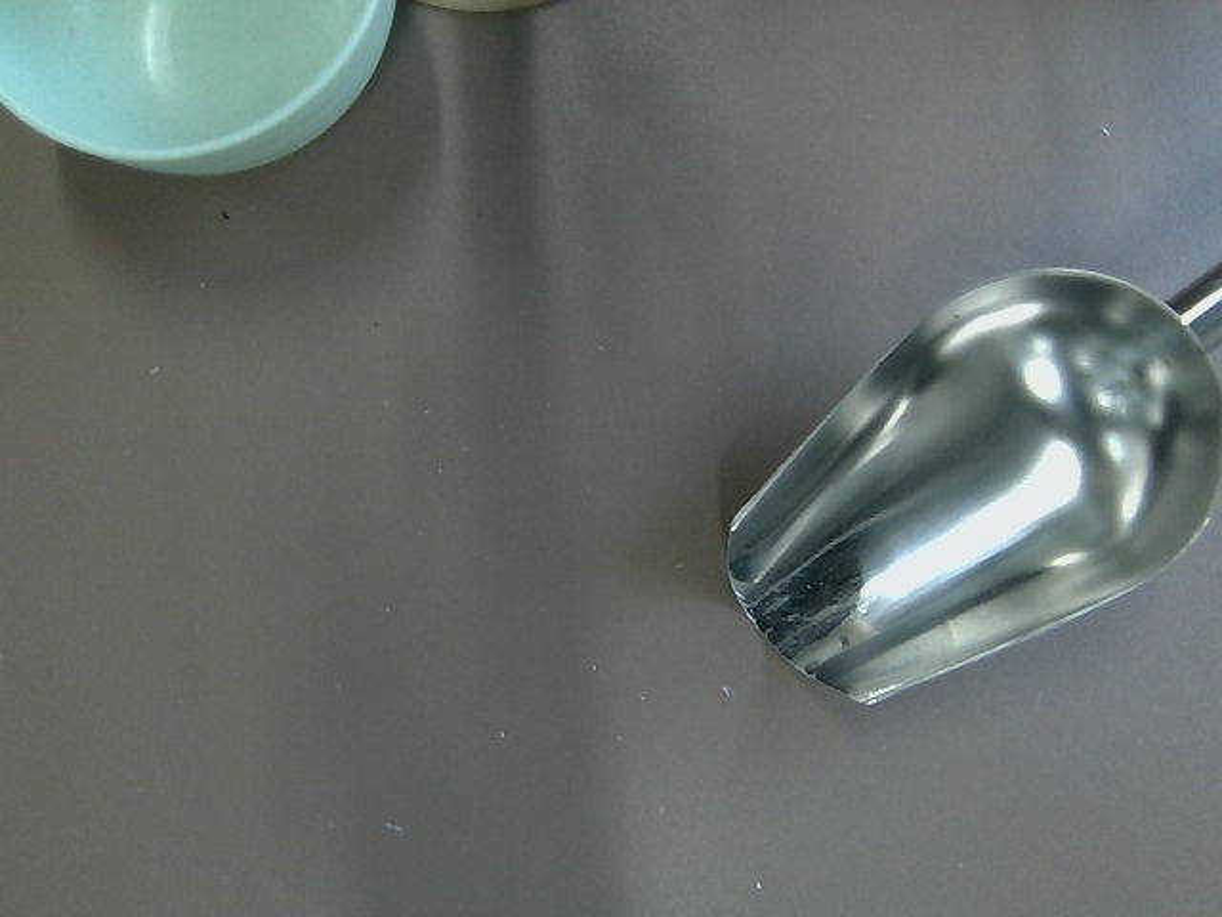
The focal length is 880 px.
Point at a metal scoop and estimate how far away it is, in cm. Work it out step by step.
Location: (986, 478)
Endpoints: (929, 317), (1060, 623)
Size in the image = sqrt((1060 - 929)^2 + (623 - 317)^2) = 333 px
Real size: about 10.2 cm
Distance = focal length * real size / size in the image = 880 * 10.2 / 333 = 27.0 cm
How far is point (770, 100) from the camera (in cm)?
30.1
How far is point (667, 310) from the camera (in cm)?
29.9
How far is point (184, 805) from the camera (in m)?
0.295
